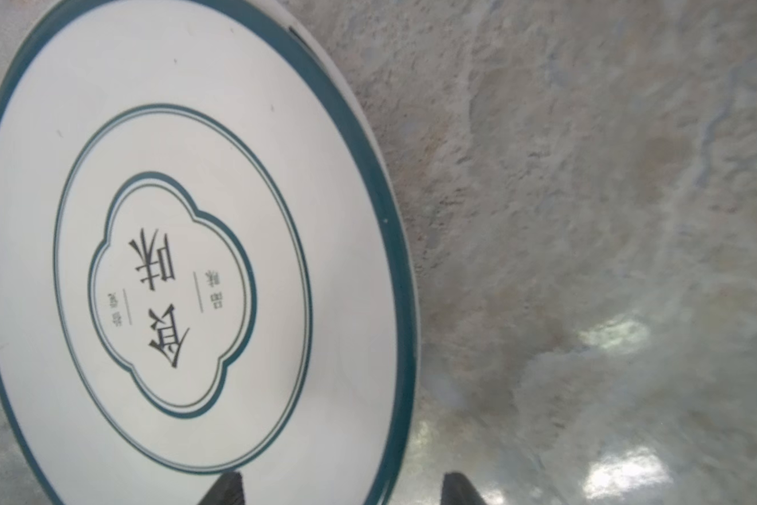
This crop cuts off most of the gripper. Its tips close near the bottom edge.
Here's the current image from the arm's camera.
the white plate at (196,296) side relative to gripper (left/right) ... left
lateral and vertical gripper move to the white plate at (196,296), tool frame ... left by 46 mm; up by 24 mm
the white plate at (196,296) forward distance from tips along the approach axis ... 49 mm
